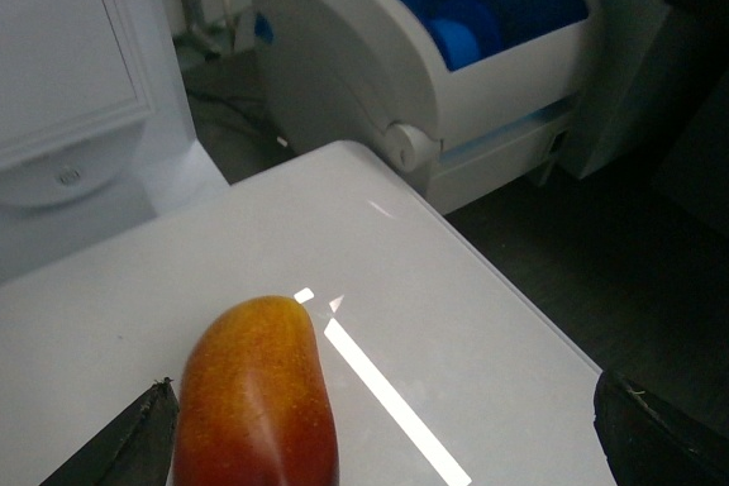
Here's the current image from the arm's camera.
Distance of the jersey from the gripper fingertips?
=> not in the image
Please report the left/right offset of the mango @ [258, 448] from the gripper.
=> 34 mm left
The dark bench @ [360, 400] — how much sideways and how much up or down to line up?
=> not visible
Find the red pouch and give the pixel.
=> not in the image
